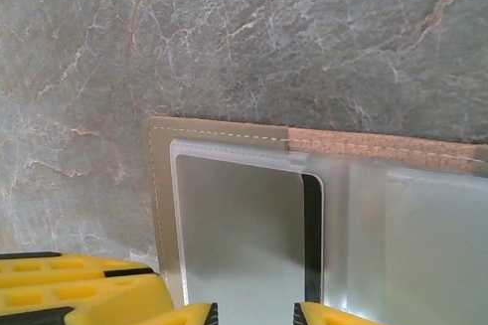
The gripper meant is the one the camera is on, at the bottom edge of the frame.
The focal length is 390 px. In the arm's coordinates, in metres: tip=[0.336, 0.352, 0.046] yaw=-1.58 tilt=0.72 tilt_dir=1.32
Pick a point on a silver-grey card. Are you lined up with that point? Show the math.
Silver-grey card: pixel (241, 237)
Where the gripper would land if it went straight down: (313, 276)
Error right in the picture ≈ -0.027 m
Error up in the picture ≈ 0.004 m
Picture right, in the arm's axes = (cos(yaw), sin(yaw)) = (cos(-1.58), sin(-1.58)) = (-0.009, -1.000)
Picture up, in the arm's axes = (-sin(yaw), cos(yaw)) = (1.000, -0.009)
Move = error right * picture right + error up * picture up = -0.027 * (-0.009, -1.000) + 0.004 * (1.000, -0.009) = (0.004, 0.027) m
New position = tip + move = (0.336, 0.352) + (0.004, 0.027) = (0.340, 0.379) m
Distance to move = sqrt(0.004^2 + 0.027^2) = 0.027 m
Lined up (within 0.02 m)? 0.027 >= 0.02, so no
